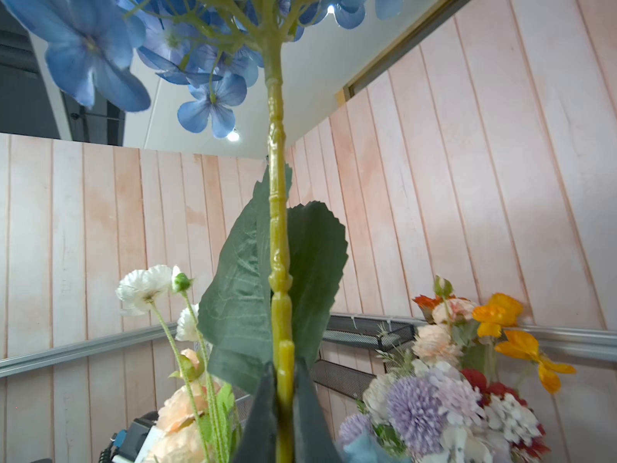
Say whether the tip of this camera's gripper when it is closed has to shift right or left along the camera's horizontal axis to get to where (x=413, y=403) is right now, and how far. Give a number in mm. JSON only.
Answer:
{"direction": "right", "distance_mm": 122}

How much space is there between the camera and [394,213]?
65.3cm

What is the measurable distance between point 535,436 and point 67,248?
886 mm

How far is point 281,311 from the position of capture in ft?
0.270

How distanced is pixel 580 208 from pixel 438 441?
1.257ft

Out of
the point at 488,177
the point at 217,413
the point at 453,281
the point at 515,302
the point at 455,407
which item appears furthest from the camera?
the point at 453,281

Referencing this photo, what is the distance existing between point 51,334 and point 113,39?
2.478ft

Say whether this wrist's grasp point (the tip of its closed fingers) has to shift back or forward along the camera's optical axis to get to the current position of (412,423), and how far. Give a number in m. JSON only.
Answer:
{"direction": "forward", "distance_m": 0.191}

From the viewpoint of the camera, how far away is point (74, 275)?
0.585 meters

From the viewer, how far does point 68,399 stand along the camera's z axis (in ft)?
1.763

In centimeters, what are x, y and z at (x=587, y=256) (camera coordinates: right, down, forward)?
(40.1, 3.3, 42.2)

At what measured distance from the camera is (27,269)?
1.749 ft

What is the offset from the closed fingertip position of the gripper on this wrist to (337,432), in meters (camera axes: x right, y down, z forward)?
(0.093, 0.521, 0.710)

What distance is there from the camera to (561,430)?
44.9 cm

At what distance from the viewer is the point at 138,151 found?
0.734 meters

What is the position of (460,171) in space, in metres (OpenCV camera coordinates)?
(0.296, -0.112, 0.542)

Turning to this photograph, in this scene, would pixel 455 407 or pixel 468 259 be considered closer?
pixel 455 407

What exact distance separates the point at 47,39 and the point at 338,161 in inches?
29.03

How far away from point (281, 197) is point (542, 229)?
53.3 centimetres

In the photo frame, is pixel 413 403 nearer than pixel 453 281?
Yes

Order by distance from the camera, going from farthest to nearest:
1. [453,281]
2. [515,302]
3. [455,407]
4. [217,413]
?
[453,281] → [515,302] → [455,407] → [217,413]

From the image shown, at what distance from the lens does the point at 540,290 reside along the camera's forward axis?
46.2cm

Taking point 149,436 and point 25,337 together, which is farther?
point 25,337

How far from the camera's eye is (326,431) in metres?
0.064

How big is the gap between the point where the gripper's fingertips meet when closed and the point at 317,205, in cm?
6.4

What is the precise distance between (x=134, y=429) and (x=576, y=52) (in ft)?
2.415

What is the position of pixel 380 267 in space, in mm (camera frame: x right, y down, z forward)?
(178, 87, 685)
